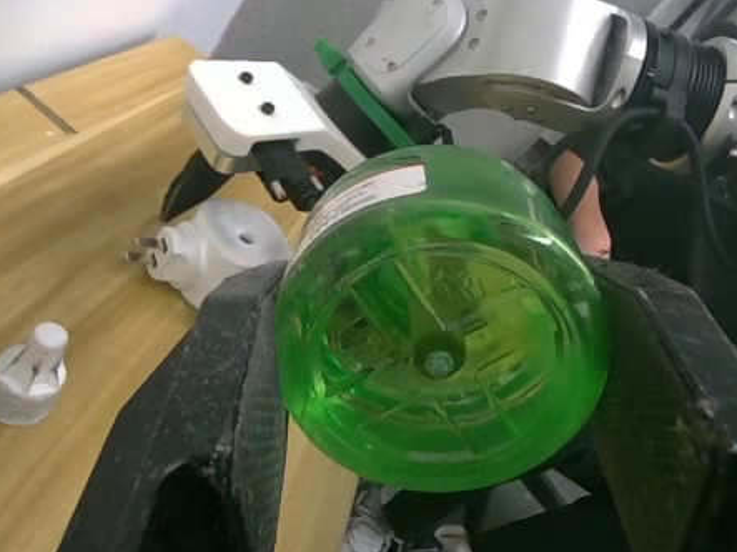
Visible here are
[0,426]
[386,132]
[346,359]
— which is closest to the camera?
[346,359]

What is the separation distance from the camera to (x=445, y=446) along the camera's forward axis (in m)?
0.09

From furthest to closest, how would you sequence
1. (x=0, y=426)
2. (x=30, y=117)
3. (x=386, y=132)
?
(x=30, y=117)
(x=386, y=132)
(x=0, y=426)

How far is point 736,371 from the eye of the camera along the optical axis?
6.6 centimetres

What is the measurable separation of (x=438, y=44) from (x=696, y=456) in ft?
0.83

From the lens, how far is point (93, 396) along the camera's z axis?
277 millimetres

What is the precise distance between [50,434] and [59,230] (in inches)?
4.66

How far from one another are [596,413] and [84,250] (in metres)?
0.30

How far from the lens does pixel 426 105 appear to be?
30.6 cm

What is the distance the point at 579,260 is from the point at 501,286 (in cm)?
1.0

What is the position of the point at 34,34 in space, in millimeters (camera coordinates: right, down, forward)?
(-200, -144, 381)

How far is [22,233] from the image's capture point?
31.5 cm

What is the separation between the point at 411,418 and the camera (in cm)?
9.3

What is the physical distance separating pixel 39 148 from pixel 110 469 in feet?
1.15

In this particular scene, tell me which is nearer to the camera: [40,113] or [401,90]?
[401,90]

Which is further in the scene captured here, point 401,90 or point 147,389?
point 401,90

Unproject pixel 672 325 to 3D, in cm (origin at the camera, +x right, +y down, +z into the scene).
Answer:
(3.4, 0.5, 7.3)

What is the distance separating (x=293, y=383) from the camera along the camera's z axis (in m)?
0.09

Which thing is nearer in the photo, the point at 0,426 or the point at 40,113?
the point at 0,426

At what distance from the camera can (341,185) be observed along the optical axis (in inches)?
3.98

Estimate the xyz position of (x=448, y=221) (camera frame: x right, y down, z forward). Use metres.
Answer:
(0.010, -0.007, 0.081)

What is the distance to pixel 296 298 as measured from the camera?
87mm
